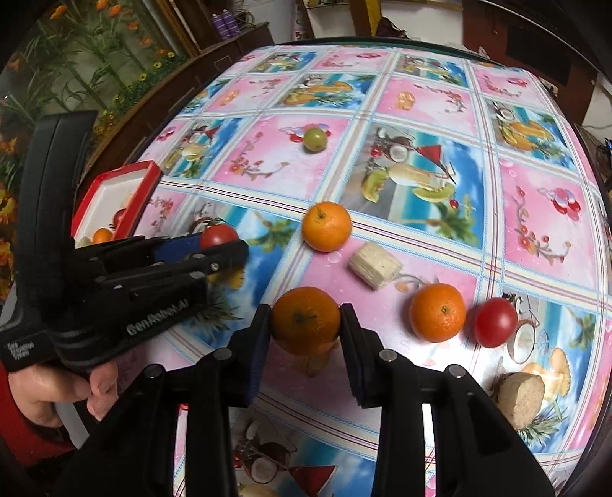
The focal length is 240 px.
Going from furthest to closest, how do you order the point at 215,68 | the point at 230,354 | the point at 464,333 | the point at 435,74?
1. the point at 215,68
2. the point at 435,74
3. the point at 464,333
4. the point at 230,354

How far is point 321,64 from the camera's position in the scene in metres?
0.337

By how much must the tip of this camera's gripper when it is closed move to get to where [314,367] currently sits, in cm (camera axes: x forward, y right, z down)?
(1.5, 0.6, 4.0)

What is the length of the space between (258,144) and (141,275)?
213 millimetres

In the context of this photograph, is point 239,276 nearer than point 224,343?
No

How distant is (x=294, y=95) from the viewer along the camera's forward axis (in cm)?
29.5

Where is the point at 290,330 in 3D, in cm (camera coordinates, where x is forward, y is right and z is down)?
(9.9, -0.6, 3.4)

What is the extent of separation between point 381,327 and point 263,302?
8.7 centimetres

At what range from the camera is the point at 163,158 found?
31.4cm

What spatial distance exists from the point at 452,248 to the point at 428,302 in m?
0.061

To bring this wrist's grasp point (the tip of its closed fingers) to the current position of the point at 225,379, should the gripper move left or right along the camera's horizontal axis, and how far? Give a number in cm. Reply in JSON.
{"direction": "left", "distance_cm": 2.6}

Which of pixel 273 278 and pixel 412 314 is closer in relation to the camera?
pixel 412 314

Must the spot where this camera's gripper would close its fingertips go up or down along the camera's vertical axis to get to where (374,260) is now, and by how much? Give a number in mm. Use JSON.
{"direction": "up", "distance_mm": 31}

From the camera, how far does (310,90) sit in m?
0.293

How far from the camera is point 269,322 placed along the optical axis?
106 millimetres

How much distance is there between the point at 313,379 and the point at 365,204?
5.45 inches

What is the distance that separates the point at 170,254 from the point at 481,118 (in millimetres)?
369

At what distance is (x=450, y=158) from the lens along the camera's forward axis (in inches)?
7.25

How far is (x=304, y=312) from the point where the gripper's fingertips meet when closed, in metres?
0.031

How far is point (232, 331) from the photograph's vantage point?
0.168 meters

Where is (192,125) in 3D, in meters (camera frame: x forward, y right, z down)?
(0.333, -0.193, -0.221)

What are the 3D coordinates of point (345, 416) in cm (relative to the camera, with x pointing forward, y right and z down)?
(12.4, 2.7, 10.7)

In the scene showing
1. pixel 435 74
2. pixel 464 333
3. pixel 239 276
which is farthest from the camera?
pixel 435 74

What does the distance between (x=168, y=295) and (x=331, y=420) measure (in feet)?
0.409

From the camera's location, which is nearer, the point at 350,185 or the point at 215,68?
the point at 350,185

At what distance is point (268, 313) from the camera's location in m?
0.109

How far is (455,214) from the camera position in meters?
0.161
